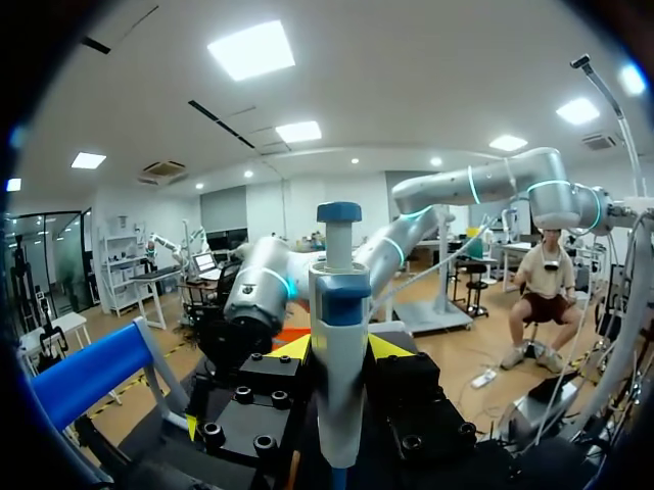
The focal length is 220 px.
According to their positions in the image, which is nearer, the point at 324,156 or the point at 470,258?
the point at 470,258

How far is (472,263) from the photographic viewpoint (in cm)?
212.2

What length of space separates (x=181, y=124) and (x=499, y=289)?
17.640 feet

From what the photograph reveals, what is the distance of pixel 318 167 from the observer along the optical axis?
4.66m

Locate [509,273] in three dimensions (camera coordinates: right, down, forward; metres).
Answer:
(3.529, 0.364, 3.410)

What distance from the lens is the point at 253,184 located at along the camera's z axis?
527.4 centimetres

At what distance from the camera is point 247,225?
539.9 centimetres

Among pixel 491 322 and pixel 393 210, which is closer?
pixel 491 322

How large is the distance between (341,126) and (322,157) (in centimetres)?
116.1

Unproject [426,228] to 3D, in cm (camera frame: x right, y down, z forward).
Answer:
(25.2, -7.7, 57.3)

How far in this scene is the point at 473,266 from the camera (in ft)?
7.67

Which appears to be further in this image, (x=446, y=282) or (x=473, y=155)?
(x=473, y=155)

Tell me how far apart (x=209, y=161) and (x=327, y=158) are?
233.0cm

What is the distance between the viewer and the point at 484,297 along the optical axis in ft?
9.18

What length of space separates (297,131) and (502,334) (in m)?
3.68

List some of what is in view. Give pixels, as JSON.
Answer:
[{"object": "pipette", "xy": [337, 338]}]

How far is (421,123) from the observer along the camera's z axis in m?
2.61

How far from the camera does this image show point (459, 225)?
5.24 meters
